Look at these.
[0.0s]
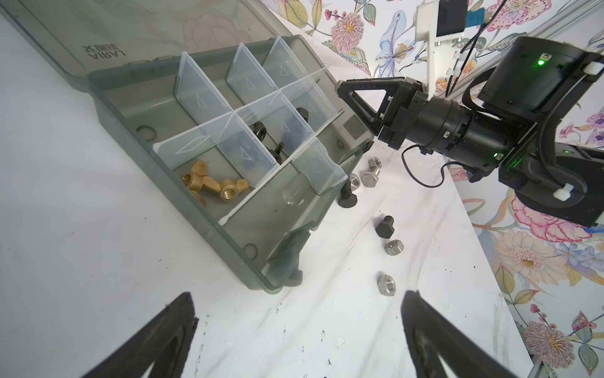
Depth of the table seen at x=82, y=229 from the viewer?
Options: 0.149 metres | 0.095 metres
0.149 metres
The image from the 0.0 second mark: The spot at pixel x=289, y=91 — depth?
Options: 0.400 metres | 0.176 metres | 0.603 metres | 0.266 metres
0.266 metres
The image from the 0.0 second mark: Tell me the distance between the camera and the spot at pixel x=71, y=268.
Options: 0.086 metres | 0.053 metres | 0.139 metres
0.139 metres
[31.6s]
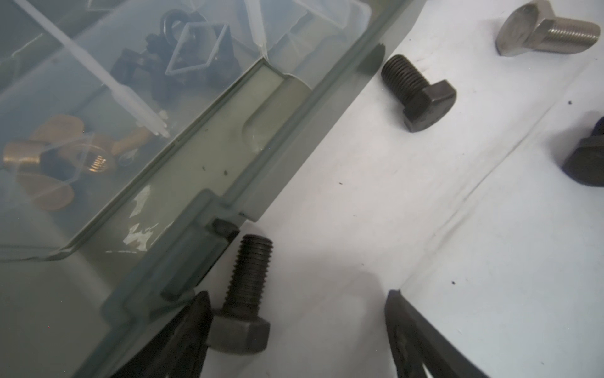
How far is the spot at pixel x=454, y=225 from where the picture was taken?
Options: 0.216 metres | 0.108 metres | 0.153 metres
0.108 metres
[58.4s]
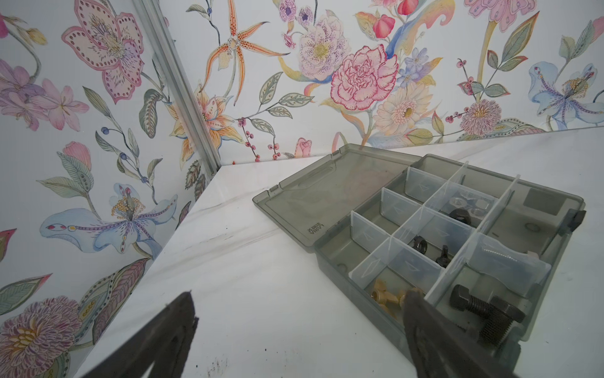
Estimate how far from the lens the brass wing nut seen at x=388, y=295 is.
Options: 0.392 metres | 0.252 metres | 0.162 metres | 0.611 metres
0.252 metres
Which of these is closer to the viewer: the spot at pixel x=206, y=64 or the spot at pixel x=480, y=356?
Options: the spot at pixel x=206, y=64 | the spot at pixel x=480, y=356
the spot at pixel x=480, y=356
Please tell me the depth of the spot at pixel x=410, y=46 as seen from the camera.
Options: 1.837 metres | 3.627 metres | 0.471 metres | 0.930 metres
0.471 metres
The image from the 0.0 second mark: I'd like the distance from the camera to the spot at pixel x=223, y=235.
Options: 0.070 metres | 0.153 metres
0.153 metres
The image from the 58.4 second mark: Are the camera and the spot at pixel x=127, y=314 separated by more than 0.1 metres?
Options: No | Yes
Yes
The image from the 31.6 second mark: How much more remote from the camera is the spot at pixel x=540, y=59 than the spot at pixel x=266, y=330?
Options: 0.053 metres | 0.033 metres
0.053 metres
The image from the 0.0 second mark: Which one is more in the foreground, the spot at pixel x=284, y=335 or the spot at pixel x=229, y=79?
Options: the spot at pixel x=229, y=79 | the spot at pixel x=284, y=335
the spot at pixel x=284, y=335
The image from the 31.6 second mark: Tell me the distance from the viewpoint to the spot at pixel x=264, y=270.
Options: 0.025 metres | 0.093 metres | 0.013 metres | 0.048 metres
0.093 metres
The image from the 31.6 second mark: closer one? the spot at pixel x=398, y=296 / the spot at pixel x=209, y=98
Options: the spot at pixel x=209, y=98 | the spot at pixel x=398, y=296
the spot at pixel x=398, y=296
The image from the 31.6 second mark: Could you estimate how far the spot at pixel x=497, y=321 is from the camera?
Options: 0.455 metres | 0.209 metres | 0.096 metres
0.096 metres
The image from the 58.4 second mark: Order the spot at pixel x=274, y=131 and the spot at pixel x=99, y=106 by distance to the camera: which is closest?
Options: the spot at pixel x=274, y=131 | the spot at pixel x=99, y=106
the spot at pixel x=99, y=106
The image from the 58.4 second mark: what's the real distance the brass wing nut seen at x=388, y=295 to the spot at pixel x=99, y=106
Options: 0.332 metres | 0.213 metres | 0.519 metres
0.519 metres
